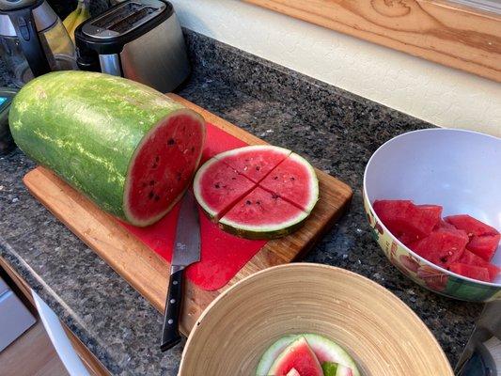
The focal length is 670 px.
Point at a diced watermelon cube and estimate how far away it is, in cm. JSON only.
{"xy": [408, 217], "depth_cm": 100.4}
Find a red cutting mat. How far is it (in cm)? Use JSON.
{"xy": [212, 238], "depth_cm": 106.9}
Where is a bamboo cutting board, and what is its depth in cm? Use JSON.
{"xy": [156, 266], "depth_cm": 104.0}
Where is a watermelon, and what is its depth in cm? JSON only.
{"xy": [111, 140], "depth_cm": 103.0}
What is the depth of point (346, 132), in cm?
123.8
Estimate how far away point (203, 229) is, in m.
1.085
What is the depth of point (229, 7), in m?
1.273
